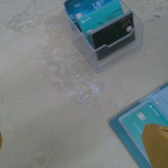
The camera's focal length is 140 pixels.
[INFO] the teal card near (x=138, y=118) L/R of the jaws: Right
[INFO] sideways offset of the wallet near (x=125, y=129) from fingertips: Right: 3.2 inches
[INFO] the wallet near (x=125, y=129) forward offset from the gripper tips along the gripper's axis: 3.4 inches
